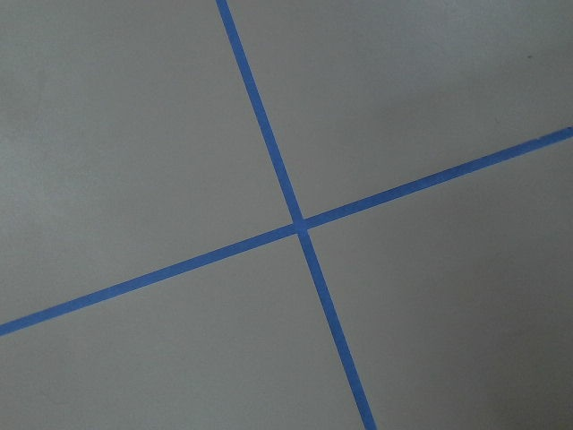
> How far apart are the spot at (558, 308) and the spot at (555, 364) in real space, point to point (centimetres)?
4.8
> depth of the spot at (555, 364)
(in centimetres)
36.4
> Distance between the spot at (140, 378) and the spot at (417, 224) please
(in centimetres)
29.0
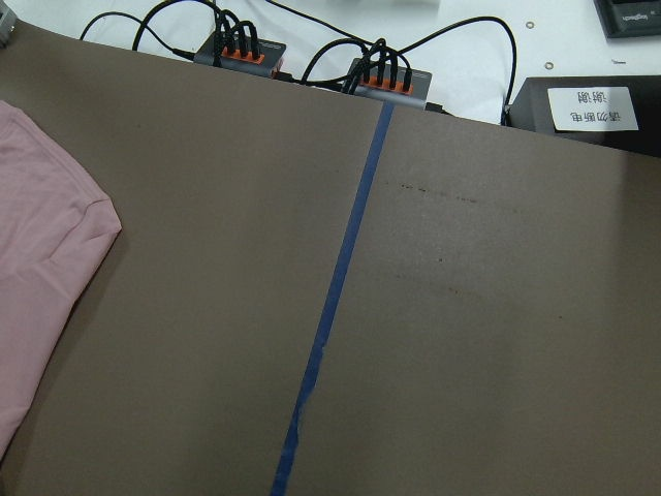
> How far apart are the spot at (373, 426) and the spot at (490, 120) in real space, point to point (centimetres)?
36.7
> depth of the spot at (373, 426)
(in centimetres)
34.9
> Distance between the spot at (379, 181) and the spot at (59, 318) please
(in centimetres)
28.3
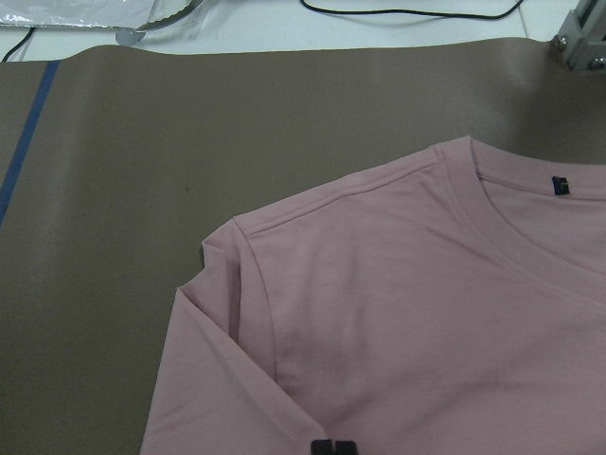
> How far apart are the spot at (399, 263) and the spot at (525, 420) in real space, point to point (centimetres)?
9.6
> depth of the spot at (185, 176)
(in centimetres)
28.4
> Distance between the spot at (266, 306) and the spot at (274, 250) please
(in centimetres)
3.3
